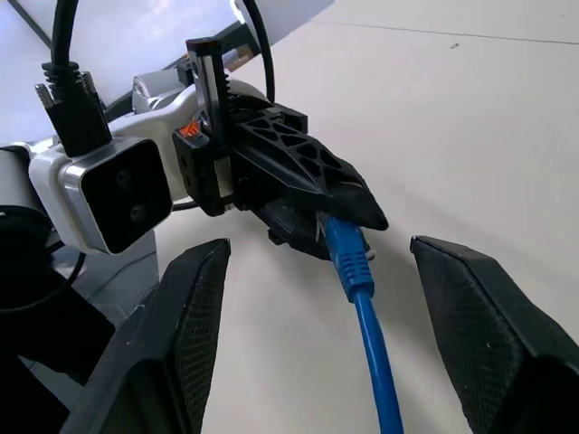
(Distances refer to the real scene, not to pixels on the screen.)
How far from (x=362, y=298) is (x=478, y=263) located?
3.8 centimetres

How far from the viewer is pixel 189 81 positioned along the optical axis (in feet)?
0.624

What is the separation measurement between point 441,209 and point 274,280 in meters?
0.117

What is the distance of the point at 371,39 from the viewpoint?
0.470 metres

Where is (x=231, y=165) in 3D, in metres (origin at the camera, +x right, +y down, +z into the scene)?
(-0.025, -0.024, 0.163)

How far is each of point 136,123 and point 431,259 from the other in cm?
14.8

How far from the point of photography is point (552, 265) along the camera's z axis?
0.170m

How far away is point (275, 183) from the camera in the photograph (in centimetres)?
13.5

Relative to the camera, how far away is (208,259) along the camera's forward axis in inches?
3.23

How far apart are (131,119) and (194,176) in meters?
0.047

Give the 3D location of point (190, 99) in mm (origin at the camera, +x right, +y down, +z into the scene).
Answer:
(-48, -60, 181)

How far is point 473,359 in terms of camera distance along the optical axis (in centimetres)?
6.9

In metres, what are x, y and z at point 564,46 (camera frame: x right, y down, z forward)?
(0.221, -0.136, 0.280)

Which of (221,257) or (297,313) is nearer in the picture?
(221,257)

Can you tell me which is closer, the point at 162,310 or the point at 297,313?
the point at 162,310

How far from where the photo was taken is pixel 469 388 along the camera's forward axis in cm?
7.1

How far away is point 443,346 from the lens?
8.2cm

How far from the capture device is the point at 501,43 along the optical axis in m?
0.321

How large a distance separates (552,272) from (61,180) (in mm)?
218

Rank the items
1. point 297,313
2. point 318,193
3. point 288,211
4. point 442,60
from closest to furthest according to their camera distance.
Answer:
point 318,193 < point 288,211 < point 297,313 < point 442,60

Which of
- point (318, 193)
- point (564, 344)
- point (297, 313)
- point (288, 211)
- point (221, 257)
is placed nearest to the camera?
point (564, 344)

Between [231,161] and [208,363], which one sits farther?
[231,161]
